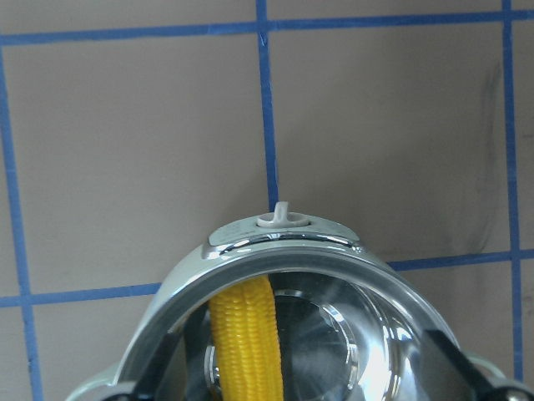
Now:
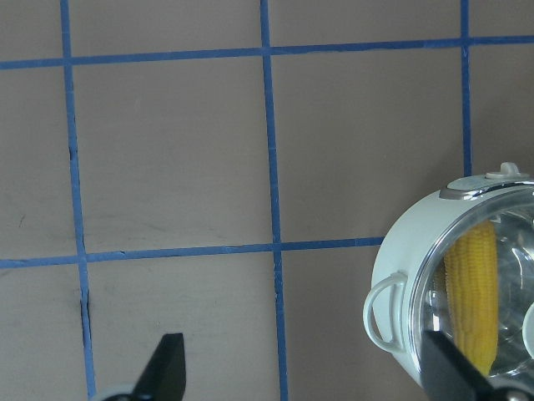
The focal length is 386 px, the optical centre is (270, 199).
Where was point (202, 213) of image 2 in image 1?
out of view
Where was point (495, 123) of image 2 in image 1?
[306, 132]
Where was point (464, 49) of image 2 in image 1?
[261, 36]
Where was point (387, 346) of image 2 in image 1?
out of view
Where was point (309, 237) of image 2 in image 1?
[67, 287]
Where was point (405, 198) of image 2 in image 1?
[192, 232]
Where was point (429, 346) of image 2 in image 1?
on the gripper
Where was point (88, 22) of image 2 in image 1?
out of view
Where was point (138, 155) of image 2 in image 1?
out of view
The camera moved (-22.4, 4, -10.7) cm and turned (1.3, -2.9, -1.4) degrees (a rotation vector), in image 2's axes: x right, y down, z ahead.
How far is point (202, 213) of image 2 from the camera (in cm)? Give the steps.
In image 1: out of view, so can't triangulate
Estimated depth ≈ 47.7 cm
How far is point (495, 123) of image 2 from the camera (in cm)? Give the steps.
In image 1: (306, 132)
Lens distortion: small
With the camera's turn undone = (306, 132) rotated by (-1.3, 2.9, 1.4) degrees = (327, 142)
Shift in x = 327 - 495 = -168 px
Pixels from centre = 327 - 270 = 57 px
Depth = (focal length · move right - pixels from centre · move ahead) / shift = (386 · (-22.4) - 57 · (-10.7)) / (-168) = (-8646.4 - (-609.9)) / (-168) = -8036.5 / (-168) = 47.8 cm
